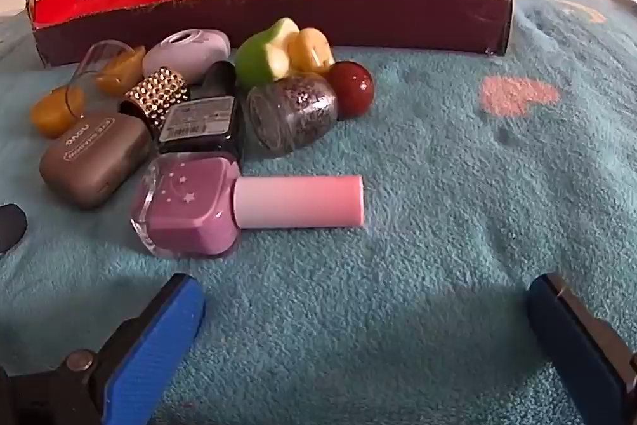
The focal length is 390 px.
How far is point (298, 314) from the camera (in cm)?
10.5
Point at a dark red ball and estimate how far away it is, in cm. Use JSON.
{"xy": [352, 87], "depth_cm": 16.6}
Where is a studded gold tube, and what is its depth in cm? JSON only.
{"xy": [157, 92], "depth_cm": 16.4}
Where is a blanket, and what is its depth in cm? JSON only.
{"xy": [587, 184], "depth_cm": 14.3}
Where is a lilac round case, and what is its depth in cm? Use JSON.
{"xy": [187, 53], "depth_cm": 18.8}
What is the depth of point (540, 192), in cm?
14.1
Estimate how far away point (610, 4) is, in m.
0.365
